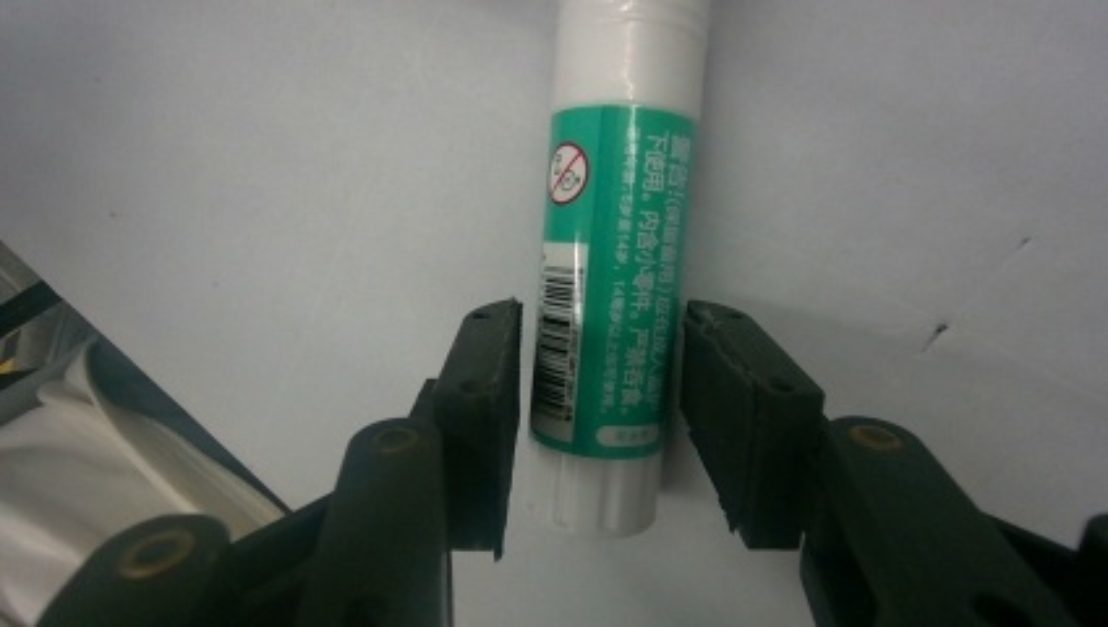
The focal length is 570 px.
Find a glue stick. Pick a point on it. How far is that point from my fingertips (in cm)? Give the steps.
Where the fingertips would meet: at (597, 345), depth ≈ 11.2 cm
Glue stick: at (633, 43), depth ≈ 7.6 cm
Forward = object depth - fingertip depth = 7.6 - 11.2 = -3.6 cm
Right of the fingertips ≈ 0.2 cm
Down from the fingertips ≈ -4.3 cm
Straight-line distance = √(forward² + right² + down²) = √((-3.6)² + 0.2² + (-4.3)²) = 5.6 cm
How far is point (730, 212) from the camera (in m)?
0.106
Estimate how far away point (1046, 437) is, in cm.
8.9
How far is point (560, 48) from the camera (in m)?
0.082
